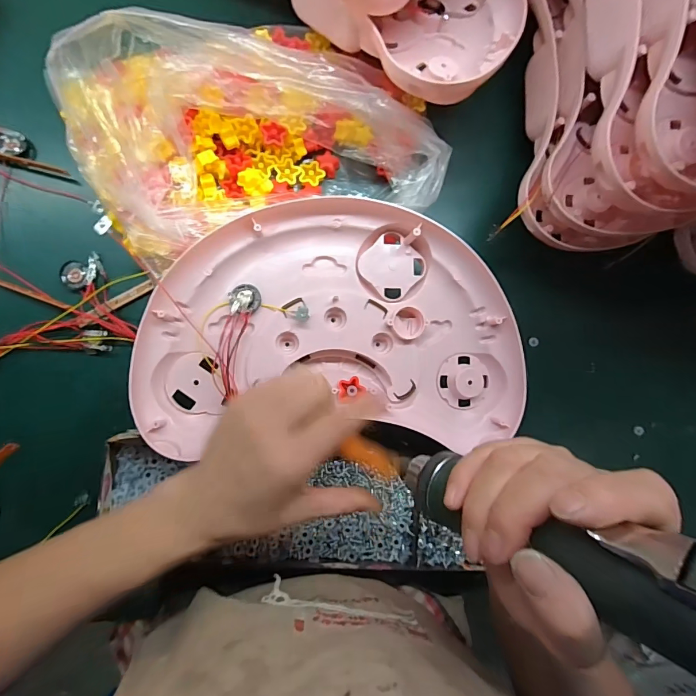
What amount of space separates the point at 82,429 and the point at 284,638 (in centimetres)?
27.6

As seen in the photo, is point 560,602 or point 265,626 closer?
point 560,602

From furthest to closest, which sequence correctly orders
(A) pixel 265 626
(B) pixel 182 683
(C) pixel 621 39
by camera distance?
(C) pixel 621 39 > (A) pixel 265 626 > (B) pixel 182 683

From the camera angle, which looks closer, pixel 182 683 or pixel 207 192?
pixel 182 683

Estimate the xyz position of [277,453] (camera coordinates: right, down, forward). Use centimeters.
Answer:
(-4.4, 6.4, 24.0)

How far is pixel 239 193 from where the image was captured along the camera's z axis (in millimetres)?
389

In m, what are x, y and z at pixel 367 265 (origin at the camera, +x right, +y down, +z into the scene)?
(0.018, -0.080, 0.379)

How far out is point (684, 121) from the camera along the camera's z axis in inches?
13.11

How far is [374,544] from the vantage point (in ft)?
1.235

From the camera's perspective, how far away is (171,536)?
9.79 inches

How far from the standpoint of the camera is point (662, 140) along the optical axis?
330mm

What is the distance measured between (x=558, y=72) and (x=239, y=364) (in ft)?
1.388

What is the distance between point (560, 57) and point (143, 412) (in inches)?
20.30

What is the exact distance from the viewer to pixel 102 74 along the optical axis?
0.301 meters

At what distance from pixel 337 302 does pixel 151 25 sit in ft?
0.828

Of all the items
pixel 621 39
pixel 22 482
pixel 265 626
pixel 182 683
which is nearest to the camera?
pixel 182 683

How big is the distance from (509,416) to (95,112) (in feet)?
1.410

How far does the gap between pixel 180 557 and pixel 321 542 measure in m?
0.153

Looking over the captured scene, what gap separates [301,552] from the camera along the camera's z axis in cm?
36.2

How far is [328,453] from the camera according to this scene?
24.5 centimetres

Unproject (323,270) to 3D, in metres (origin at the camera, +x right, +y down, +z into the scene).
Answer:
(-0.025, -0.074, 0.374)

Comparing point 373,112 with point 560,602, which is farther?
point 373,112

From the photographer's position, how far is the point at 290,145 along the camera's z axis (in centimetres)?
39.7
